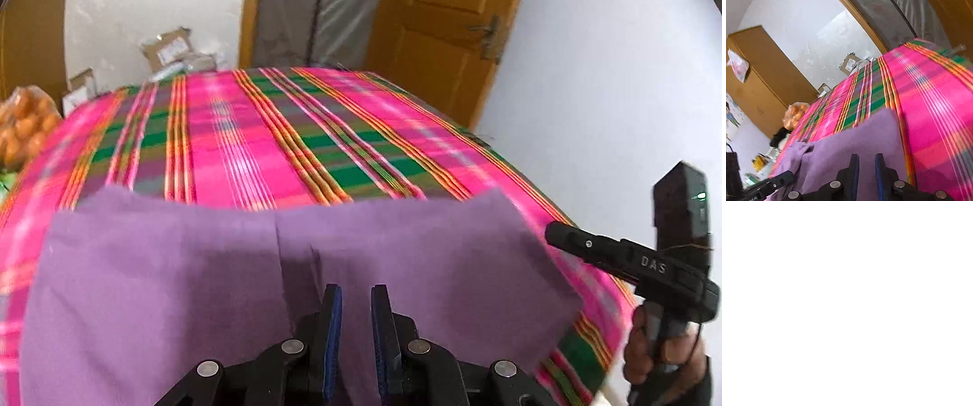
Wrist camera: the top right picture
### Say the depth of the spot at column 947, row 139. I need it in inches. No need to be exact.
5

### Order the wardrobe at pixel column 763, row 77 and the garment at pixel column 846, row 139 by distance to the camera: which is closest?
garment

### I need the depth offset of the spot at column 893, row 59 relative to the spot at column 828, row 194, please. I need it in inches. No need to be exact.
17

### From where this photo was taken, how far away is the spot at column 847, row 149? I need it in inches. No need to be exact.
8

